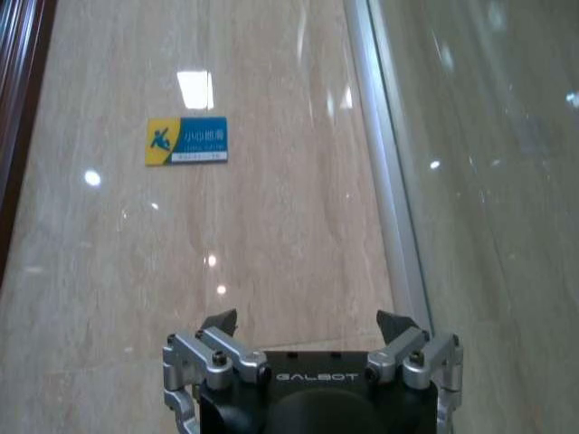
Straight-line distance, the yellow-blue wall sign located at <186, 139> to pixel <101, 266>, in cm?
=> approximately 19.5 centimetres
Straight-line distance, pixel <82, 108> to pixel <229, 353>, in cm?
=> approximately 52.3 centimetres
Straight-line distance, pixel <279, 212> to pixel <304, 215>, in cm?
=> approximately 4.1 centimetres
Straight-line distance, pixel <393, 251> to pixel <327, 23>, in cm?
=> approximately 37.2 centimetres
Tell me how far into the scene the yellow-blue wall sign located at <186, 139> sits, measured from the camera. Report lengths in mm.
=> approximately 496 millimetres
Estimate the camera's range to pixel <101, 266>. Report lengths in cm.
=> approximately 43.3 centimetres
